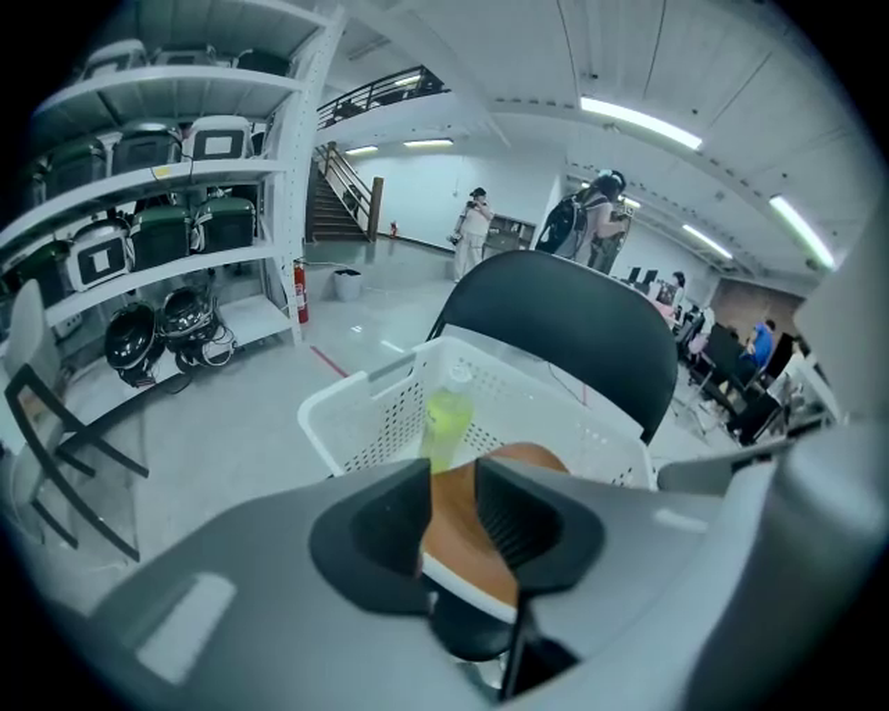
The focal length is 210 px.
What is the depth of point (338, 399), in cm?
19.7
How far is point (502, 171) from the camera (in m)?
3.120
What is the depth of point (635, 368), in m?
0.274
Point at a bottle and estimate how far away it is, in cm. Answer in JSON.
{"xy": [449, 408], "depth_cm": 25.3}
